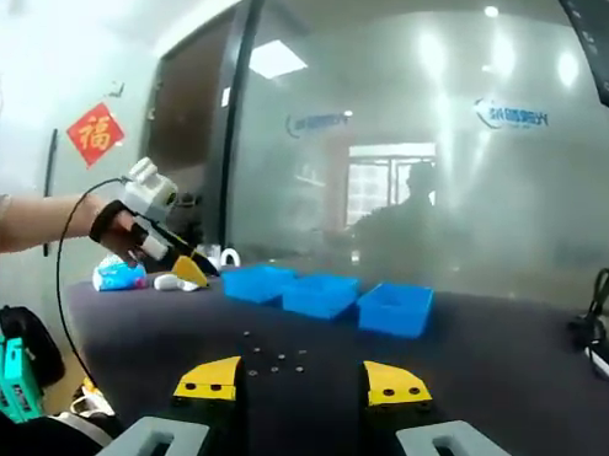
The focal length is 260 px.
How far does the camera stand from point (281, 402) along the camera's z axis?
214 millimetres

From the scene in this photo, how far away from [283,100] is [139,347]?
925 millimetres

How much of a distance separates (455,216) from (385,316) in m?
0.41

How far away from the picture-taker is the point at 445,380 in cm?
23.7

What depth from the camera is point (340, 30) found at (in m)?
0.79

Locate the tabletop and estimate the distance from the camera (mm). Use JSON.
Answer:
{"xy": [517, 355], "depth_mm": 253}

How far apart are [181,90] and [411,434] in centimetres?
182.2

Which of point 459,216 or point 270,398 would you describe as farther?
point 459,216

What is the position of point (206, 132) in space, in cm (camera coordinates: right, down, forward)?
(-50.9, -50.3, 122.7)

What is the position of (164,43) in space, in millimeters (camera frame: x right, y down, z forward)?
(-1103, -1474, 1455)

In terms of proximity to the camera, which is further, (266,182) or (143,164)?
(266,182)

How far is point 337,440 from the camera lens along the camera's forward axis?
161 mm

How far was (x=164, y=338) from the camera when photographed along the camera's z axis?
0.32 metres

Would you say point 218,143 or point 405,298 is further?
point 218,143

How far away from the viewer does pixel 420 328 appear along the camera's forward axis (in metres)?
0.36

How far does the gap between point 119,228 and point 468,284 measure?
790mm

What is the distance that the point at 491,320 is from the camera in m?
0.41

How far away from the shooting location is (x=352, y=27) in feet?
2.49
